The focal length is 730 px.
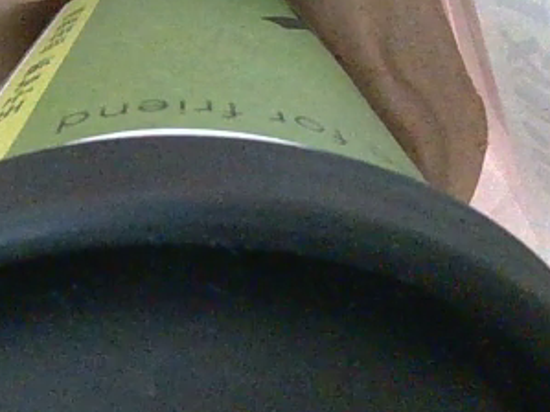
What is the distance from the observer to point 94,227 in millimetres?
60

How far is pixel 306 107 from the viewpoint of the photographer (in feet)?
0.290

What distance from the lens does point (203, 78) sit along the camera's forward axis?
8.8 centimetres

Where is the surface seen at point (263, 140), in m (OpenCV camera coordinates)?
(-0.001, -0.006, 0.070)

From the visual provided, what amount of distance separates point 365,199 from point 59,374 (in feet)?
0.099

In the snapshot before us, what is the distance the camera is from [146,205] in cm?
6.1

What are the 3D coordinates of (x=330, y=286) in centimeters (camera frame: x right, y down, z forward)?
(0.5, 0.7, 6.8)

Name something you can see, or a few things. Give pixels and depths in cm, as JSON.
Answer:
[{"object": "takeout coffee", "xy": [195, 76], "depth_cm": 8.9}]

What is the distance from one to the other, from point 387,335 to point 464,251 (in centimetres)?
1.0

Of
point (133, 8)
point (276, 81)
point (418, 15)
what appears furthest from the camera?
point (418, 15)

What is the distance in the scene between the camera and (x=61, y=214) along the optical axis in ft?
0.197

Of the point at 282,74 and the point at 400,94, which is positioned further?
the point at 400,94

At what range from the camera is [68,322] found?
61 millimetres

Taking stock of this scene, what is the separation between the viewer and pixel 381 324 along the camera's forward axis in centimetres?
6.8

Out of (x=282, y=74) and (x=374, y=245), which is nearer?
(x=374, y=245)

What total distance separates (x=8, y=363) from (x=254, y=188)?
2.6 centimetres

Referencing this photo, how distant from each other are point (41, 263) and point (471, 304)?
40mm

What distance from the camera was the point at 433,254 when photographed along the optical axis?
6.6 centimetres
